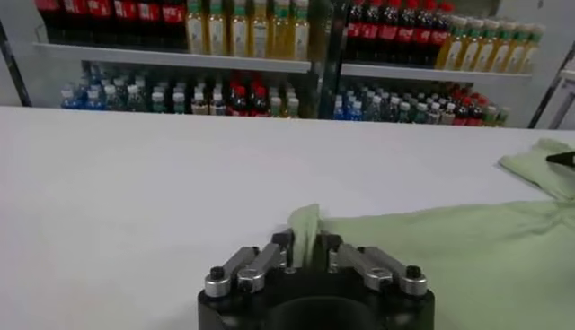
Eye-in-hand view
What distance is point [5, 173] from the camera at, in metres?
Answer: 0.264 m
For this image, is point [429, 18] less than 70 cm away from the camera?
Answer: no
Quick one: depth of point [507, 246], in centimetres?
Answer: 25.5 cm
